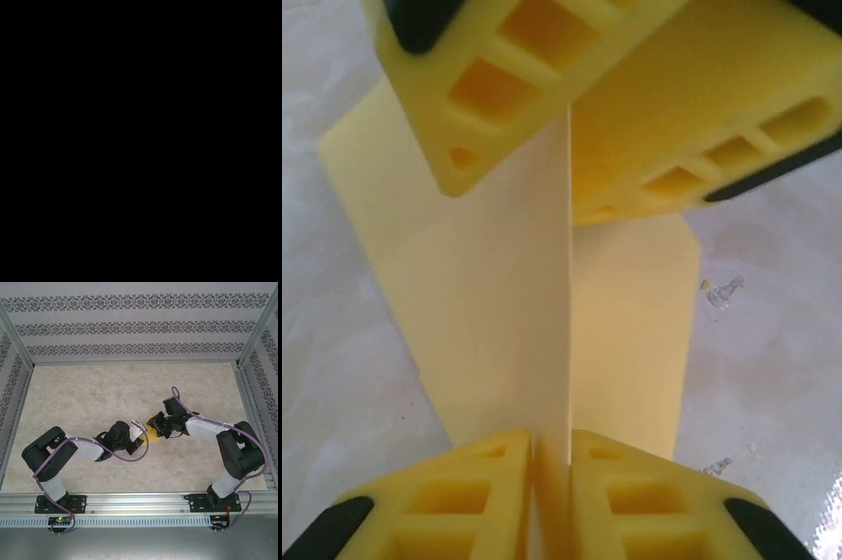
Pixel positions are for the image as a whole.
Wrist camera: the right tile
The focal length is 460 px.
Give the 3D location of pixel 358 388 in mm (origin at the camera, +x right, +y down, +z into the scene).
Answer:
(-56, 30, 123)

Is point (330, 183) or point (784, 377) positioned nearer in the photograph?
point (784, 377)

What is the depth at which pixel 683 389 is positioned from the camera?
12.7 centimetres

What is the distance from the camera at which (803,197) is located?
16.1 centimetres

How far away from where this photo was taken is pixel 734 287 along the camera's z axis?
143mm

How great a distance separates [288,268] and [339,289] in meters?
0.019

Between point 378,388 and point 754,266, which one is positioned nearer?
point 378,388

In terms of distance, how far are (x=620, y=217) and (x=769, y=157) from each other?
0.098 feet

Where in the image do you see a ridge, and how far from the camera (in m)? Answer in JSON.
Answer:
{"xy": [483, 292], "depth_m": 0.125}

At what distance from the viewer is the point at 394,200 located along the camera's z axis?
0.477 ft

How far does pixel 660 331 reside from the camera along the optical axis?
13.3cm

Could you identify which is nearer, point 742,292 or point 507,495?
point 507,495

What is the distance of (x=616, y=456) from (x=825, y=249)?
113 mm

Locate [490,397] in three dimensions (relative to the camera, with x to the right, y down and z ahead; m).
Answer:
(-0.019, 0.030, 0.117)

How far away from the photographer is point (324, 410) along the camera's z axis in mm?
119

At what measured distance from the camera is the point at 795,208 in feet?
0.519

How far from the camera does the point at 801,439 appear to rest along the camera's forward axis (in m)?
0.123

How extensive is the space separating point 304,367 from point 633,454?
0.096 metres
